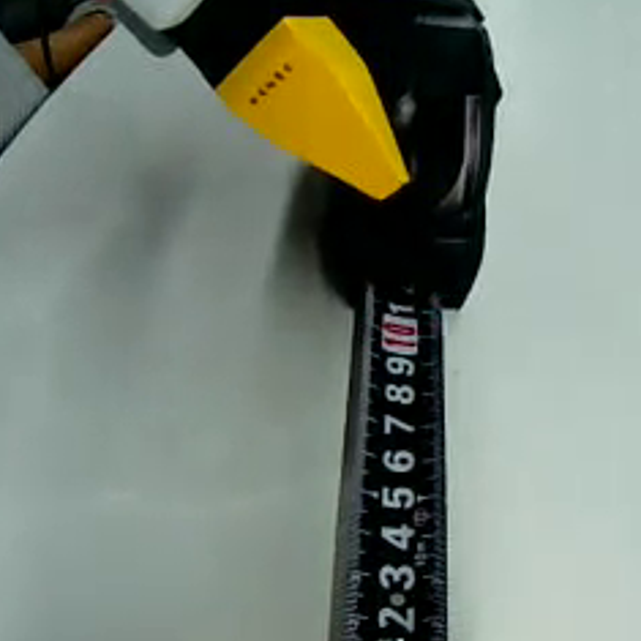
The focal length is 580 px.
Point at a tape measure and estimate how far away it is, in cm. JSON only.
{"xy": [391, 571], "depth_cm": 12.3}
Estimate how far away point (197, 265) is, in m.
0.194
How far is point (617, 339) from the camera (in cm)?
17.4
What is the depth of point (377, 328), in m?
0.158
